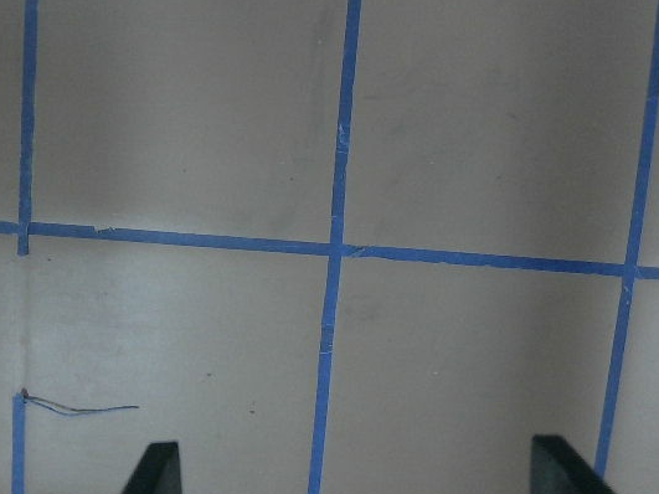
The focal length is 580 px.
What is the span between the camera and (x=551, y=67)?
455mm

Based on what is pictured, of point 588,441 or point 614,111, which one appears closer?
point 614,111

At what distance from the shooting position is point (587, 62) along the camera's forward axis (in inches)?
17.94

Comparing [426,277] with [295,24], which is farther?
[426,277]

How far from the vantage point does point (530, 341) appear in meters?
0.48

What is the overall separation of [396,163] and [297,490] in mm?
286

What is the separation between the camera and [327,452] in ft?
1.60

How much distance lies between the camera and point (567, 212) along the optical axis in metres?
0.47

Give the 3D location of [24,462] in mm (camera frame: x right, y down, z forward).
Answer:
(-256, 181, 475)

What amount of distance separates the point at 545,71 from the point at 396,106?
4.68 inches

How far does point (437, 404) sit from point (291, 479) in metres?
0.14

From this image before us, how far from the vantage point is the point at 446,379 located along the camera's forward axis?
0.48 metres

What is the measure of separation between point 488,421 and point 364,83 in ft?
0.97

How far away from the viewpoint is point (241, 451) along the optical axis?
48.3 centimetres

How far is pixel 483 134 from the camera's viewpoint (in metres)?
0.46

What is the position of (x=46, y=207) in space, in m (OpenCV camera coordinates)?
(-0.224, -0.031, 0.450)

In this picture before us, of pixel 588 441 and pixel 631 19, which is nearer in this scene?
pixel 631 19

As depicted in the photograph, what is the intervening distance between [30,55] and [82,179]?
0.334 ft

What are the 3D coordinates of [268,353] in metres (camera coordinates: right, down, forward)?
(-0.050, 0.087, 0.474)

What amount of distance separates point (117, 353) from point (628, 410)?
42.9 centimetres

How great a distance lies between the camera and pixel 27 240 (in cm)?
45.2
